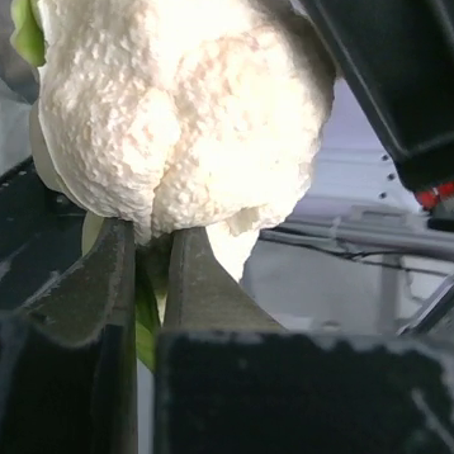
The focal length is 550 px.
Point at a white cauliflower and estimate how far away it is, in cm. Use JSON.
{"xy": [183, 109], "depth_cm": 11.7}
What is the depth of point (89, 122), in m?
0.114
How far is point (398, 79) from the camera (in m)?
0.131
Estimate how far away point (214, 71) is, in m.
0.115
